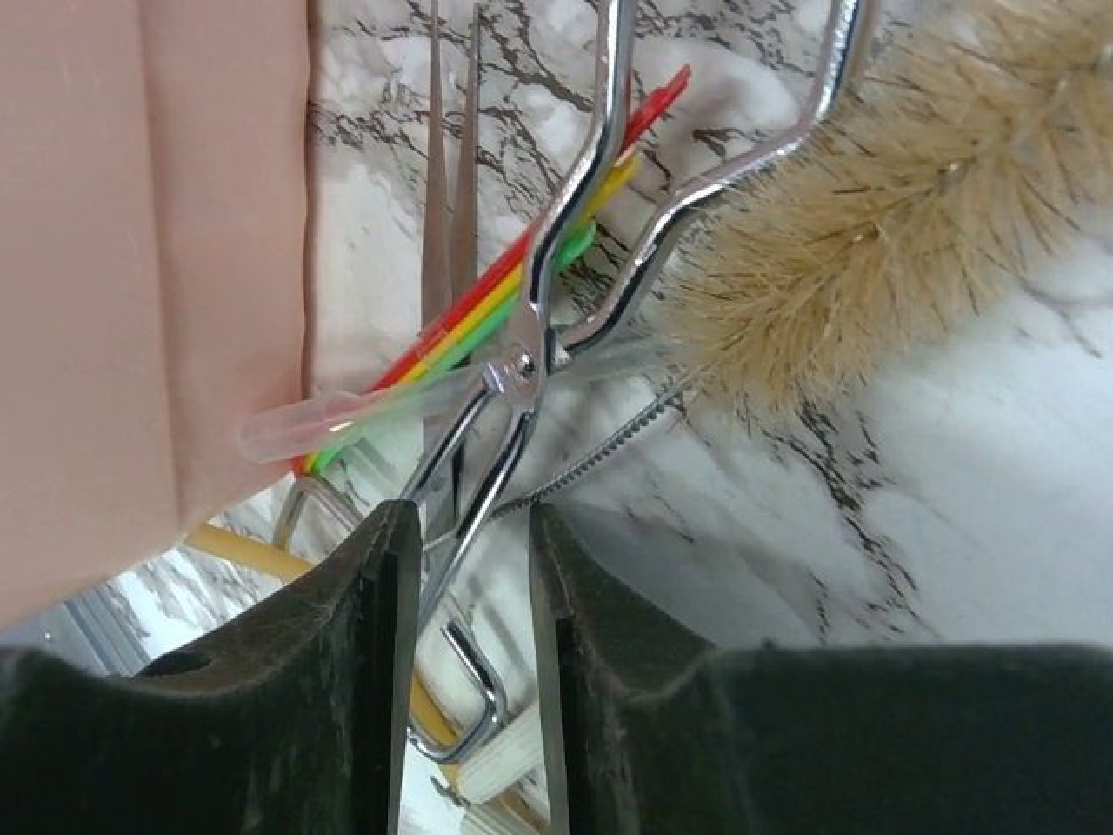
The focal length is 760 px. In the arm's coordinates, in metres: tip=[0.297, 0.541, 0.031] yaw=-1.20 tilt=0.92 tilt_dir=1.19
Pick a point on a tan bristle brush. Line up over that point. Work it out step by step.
Tan bristle brush: pixel (1025, 117)
Spot straight below the gripper: (475, 516)
Offset right in the picture ≈ 0.080 m
Offset up in the picture ≈ 0.069 m
Picture right, in the arm's axes = (cos(yaw), sin(yaw)) = (cos(-1.20), sin(-1.20)) = (0.362, -0.932)
Picture up, in the arm's axes = (-sin(yaw), cos(yaw)) = (0.932, 0.362)
Move = offset right × picture right + offset up × picture up = 0.080 × (0.362, -0.932) + 0.069 × (0.932, 0.362) = (0.093, -0.050) m
Goal = tip + move = (0.297, 0.541) + (0.093, -0.050) = (0.390, 0.491) m
Length of the move = √(0.093² + (-0.050)²) = 0.106 m
Lined up already (within 0.02 m)? 0.106 ≥ 0.02, so no
